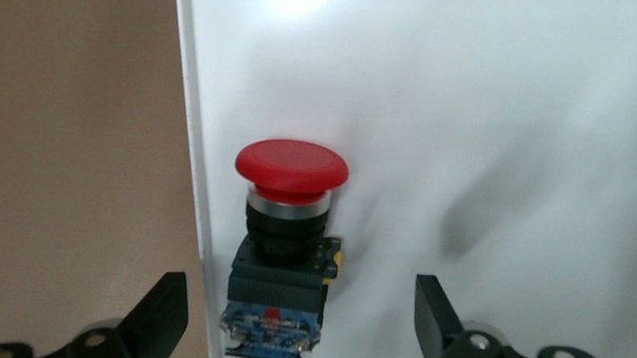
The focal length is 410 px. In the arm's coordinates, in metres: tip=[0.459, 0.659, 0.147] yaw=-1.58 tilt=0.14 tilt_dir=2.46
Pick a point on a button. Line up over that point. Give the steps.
Button: at (282, 241)
Going straight down, the gripper lands at: (309, 268)
Offset right in the image: about -0.012 m
Offset up in the image: about 0.012 m
Image right, in the arm's axes = (cos(yaw), sin(yaw)) = (cos(-1.58), sin(-1.58)) = (-0.009, -1.000)
Image up, in the arm's axes = (-sin(yaw), cos(yaw)) = (1.000, -0.009)
Move = offset right * image right + offset up * image up = -0.012 * (-0.009, -1.000) + 0.012 * (1.000, -0.009) = (0.012, 0.012) m
New position = tip + move = (0.459, 0.659) + (0.012, 0.012) = (0.471, 0.671) m
Distance to move = sqrt(0.012^2 + 0.012^2) = 0.017 m
Lined up already (within 0.02 m)? 0.017 < 0.02, so yes
